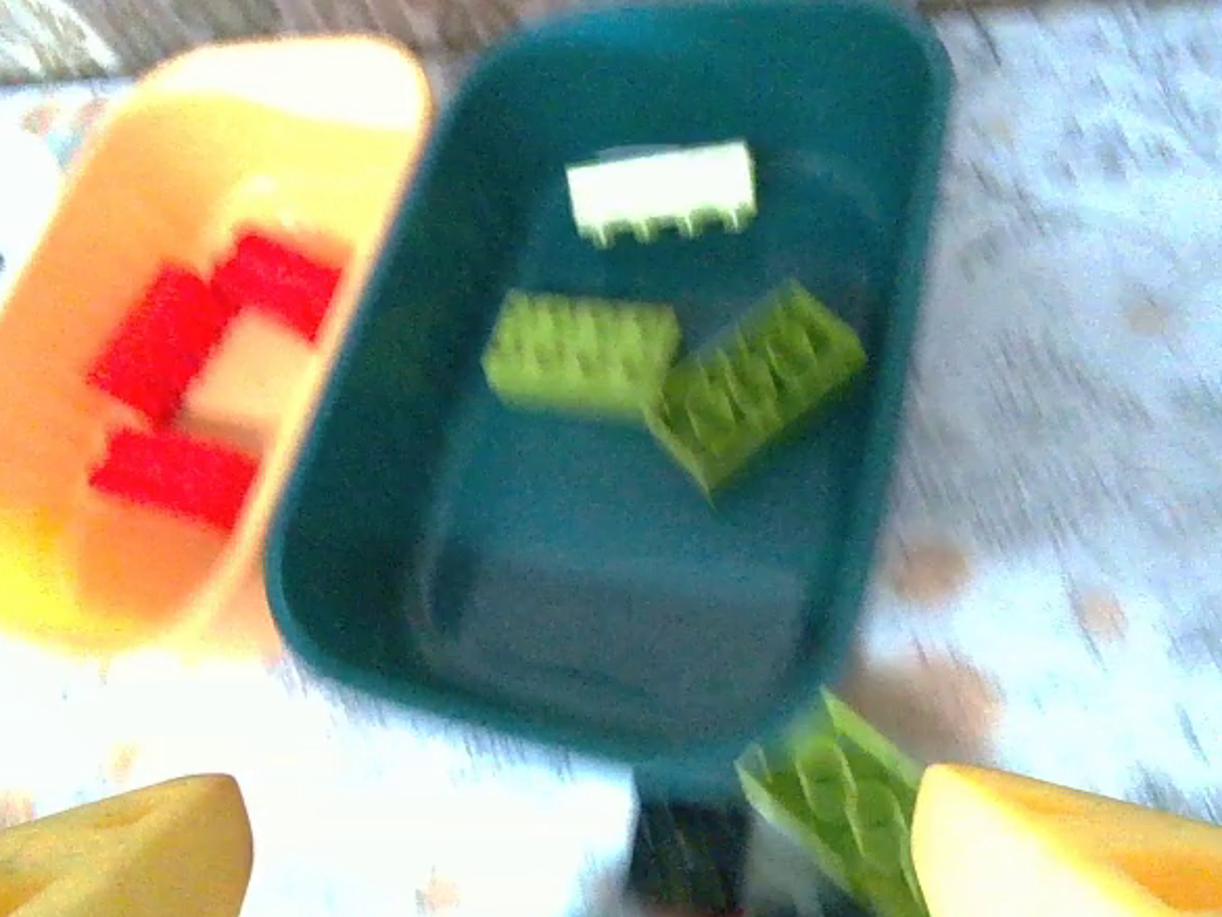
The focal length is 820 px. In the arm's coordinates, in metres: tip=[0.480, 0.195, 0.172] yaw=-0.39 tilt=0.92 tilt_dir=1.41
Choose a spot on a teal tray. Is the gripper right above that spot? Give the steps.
Teal tray: pixel (485, 562)
Spot straight below the gripper: (728, 851)
Gap right in the picture ≈ -0.076 m
Gap up in the picture ≈ 0.094 m
Picture right, in the arm's axes = (cos(yaw), sin(yaw)) = (cos(-0.39), sin(-0.39)) = (0.925, -0.380)
Picture up, in the arm's axes = (-sin(yaw), cos(yaw)) = (0.380, 0.925)
Move = gap right * picture right + gap up * picture up = -0.076 * (0.925, -0.380) + 0.094 * (0.380, 0.925) = (-0.035, 0.116) m
Target = tip + move = (0.480, 0.195) + (-0.035, 0.116) = (0.445, 0.311) m
Distance to move = sqrt((-0.035)^2 + 0.116^2) = 0.121 m
Lined up (within 0.02 m)? 0.121 >= 0.02, so no
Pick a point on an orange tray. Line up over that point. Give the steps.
Orange tray: pixel (295, 136)
Spot straight below the gripper: (728, 851)
Gap right in the picture ≈ -0.159 m
Gap up in the picture ≈ 0.292 m
Picture right, in the arm's axes = (cos(yaw), sin(yaw)) = (cos(-0.39), sin(-0.39)) = (0.925, -0.380)
Picture up, in the arm's axes = (-sin(yaw), cos(yaw)) = (0.380, 0.925)
Move = gap right * picture right + gap up * picture up = -0.159 * (0.925, -0.380) + 0.292 * (0.380, 0.925) = (-0.036, 0.331) m
Target = tip + move = (0.480, 0.195) + (-0.036, 0.331) = (0.444, 0.526) m
Distance to move = sqrt((-0.036)^2 + 0.331^2) = 0.333 m
Lined up before moving (within 0.02 m)? 0.333 >= 0.02, so no
